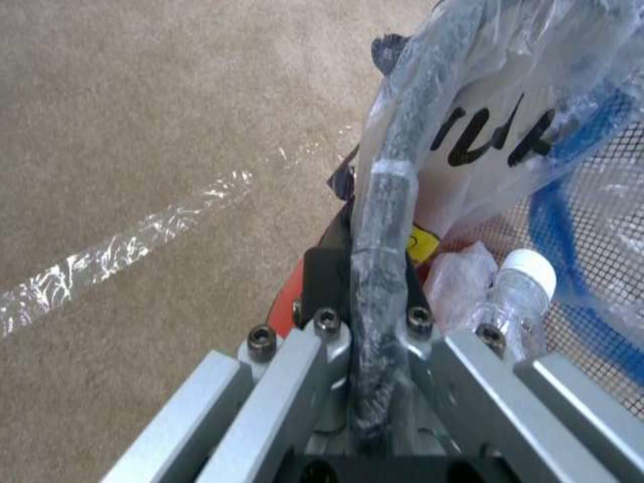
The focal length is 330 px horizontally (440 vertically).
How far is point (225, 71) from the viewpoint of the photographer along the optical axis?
708 millimetres

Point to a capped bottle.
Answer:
(512, 298)

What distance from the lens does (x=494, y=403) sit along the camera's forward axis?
0.07 meters

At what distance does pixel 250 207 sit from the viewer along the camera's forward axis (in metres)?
0.59

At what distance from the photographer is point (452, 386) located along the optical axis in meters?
0.09

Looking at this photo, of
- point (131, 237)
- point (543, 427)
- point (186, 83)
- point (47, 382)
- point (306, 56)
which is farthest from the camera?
point (306, 56)

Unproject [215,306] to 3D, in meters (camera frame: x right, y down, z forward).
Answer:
(-0.160, 0.075, 0.497)

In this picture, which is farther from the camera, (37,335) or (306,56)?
(306,56)

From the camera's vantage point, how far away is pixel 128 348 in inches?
17.08

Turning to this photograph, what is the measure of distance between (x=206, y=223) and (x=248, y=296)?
0.12 metres

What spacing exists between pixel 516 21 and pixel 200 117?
0.61 metres

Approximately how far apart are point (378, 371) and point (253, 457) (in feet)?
0.14

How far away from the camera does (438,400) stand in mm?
92

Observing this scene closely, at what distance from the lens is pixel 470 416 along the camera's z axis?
0.266ft

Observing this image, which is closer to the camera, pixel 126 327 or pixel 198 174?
pixel 126 327

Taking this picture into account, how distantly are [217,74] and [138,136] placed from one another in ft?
0.67

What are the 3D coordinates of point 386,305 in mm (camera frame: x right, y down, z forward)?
(20, 15, 99)

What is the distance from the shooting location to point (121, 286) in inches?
18.09
